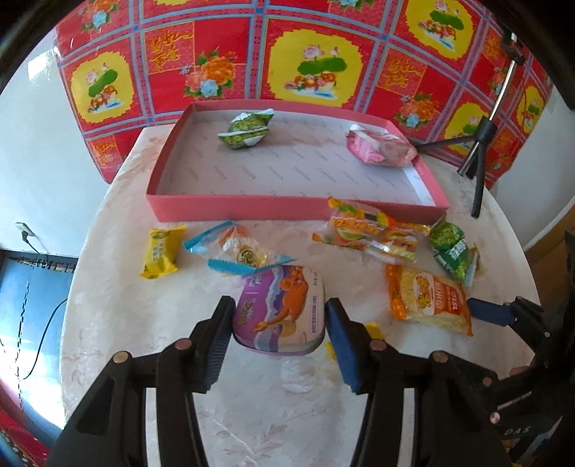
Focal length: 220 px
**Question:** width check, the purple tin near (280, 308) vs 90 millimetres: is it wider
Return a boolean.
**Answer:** false

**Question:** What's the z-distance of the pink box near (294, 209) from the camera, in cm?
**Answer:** 16.4

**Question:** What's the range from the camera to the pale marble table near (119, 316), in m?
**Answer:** 0.119

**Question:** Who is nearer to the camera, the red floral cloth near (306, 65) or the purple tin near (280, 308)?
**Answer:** purple tin

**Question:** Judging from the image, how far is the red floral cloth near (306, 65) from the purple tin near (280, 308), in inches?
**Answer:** 10.5

